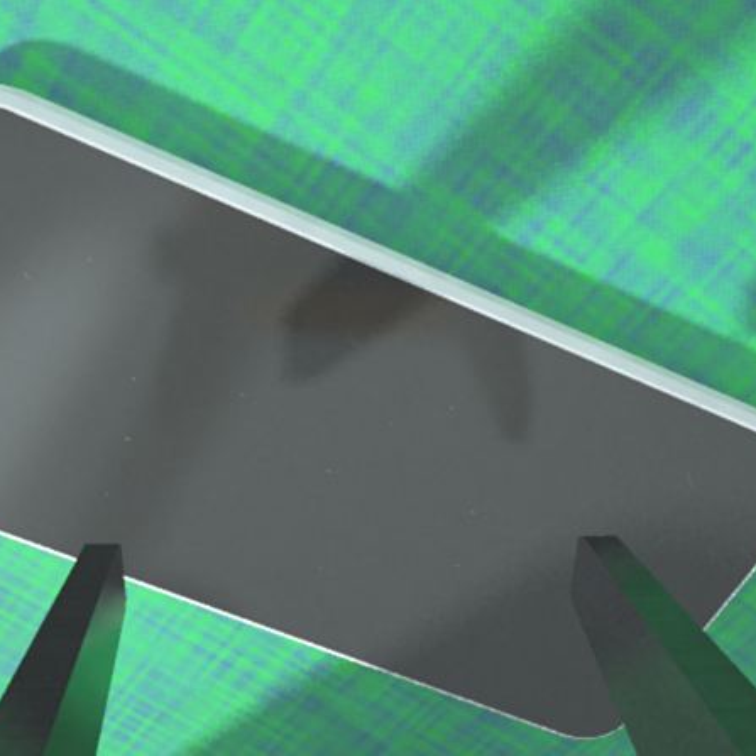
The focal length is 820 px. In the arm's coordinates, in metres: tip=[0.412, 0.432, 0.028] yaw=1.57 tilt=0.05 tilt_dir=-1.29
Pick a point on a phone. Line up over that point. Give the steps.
Phone: pixel (291, 415)
Going straight down, the gripper lands at: (343, 479)
Gap right in the image ≈ -0.008 m
Gap up in the image ≈ 0.012 m
Image right, in the arm's axes = (cos(yaw), sin(yaw)) = (cos(1.57), sin(1.57)) = (0.001, 1.000)
Image up, in the arm's axes = (-sin(yaw), cos(yaw)) = (-1.000, 0.001)
Move = gap right × image right + gap up × image up = -0.008 × (0.001, 1.000) + 0.012 × (-1.000, 0.001) = (-0.012, -0.008) m
Target = tip + move = (0.412, 0.432) + (-0.012, -0.008) = (0.400, 0.424) m
Distance to move = √((-0.012)² + (-0.008)²) = 0.014 m
Lined up before moving (within 0.02 m)? 0.014 < 0.02, so yes
